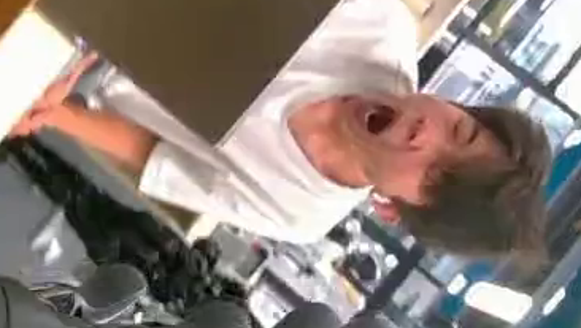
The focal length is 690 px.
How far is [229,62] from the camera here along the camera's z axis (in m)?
0.407

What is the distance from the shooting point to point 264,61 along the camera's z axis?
0.400 metres

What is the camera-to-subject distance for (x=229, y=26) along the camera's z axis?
41.6 cm

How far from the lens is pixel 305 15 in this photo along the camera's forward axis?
1.319 ft

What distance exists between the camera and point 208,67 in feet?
1.347

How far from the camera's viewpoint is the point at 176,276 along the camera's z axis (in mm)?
2114

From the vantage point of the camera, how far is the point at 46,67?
2.442 ft
